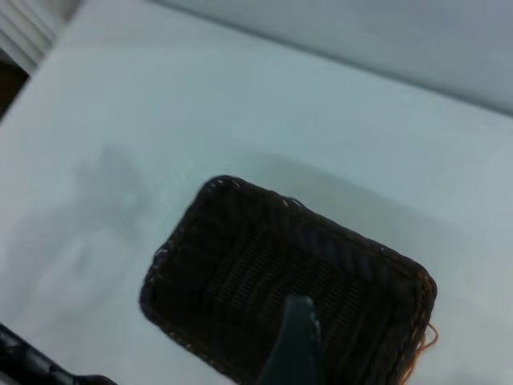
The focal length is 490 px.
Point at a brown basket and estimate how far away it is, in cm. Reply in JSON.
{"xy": [246, 246], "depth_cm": 68.2}
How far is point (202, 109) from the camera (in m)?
0.817
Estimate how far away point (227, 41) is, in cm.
85.3
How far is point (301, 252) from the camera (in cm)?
65.7
